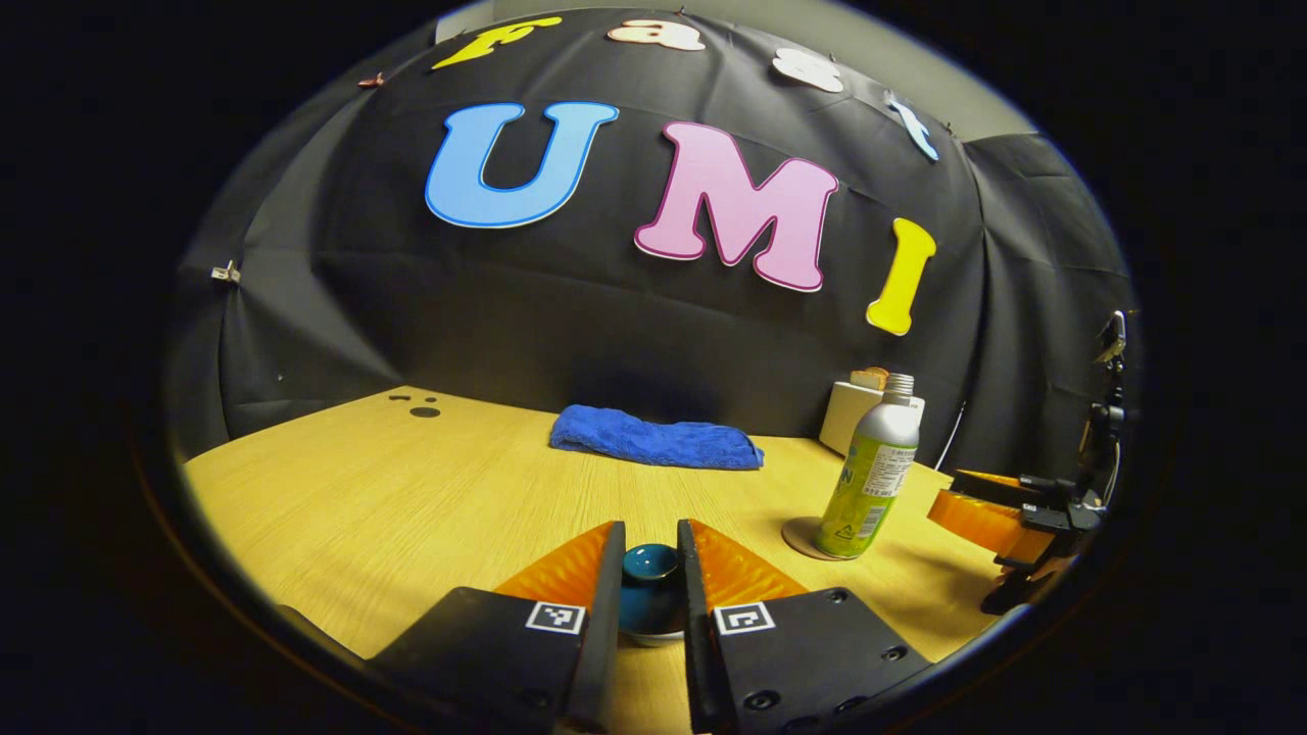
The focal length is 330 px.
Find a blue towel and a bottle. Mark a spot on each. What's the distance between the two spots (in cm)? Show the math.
Blue towel: at (592, 430), depth ≈ 47.0 cm
Bottle: at (882, 447), depth ≈ 20.4 cm
Gap in the image plane ≈ 26.8 cm
Depth gap = 47.0 - 20.4 = 26.6 cm
Total distance = sqrt(gap in the image plane^2 + depth gap^2) = sqrt(26.8^2 + 26.6^2) = 37.8 cm
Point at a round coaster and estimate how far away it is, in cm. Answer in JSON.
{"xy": [801, 527], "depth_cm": 28.0}
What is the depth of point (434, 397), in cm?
55.6
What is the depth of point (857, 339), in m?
0.598
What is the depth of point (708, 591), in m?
0.082
